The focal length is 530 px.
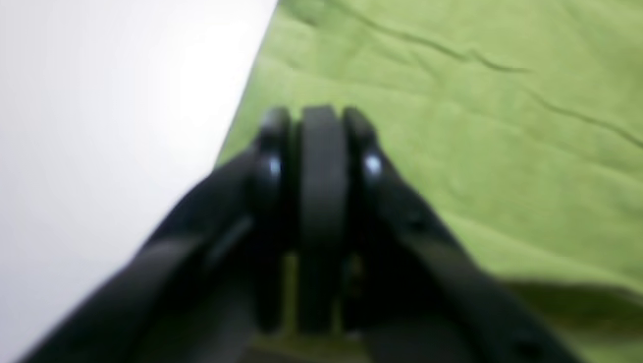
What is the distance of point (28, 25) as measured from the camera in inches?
7.16

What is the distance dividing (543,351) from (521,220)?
0.514 ft

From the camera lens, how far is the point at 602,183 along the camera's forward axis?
22.5 centimetres

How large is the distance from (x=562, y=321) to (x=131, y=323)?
0.19 metres

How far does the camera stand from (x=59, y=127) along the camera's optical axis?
0.572ft

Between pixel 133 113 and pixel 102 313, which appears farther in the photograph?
pixel 133 113

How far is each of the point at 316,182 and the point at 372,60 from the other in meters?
0.13

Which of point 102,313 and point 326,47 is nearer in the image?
point 102,313

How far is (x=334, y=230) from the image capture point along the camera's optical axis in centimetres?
9.7

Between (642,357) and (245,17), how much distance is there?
0.672 feet

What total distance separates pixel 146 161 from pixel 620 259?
0.615 ft

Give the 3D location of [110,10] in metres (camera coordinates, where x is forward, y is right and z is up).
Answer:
(0.190, -0.077, 0.062)

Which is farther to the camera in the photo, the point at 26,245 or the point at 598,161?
the point at 598,161

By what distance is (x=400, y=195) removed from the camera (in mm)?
96

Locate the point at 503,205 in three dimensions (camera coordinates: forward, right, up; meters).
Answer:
(0.211, 0.071, -0.009)

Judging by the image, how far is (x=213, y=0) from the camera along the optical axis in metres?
0.20

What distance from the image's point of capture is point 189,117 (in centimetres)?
18.6

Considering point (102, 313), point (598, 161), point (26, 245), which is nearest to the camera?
point (102, 313)

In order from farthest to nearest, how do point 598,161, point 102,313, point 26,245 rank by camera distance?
point 598,161 > point 26,245 > point 102,313

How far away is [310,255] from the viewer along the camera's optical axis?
9.9cm

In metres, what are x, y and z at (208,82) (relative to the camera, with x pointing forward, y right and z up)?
(0.192, -0.041, 0.036)

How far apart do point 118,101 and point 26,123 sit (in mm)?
30

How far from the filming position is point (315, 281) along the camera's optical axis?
10.1 centimetres
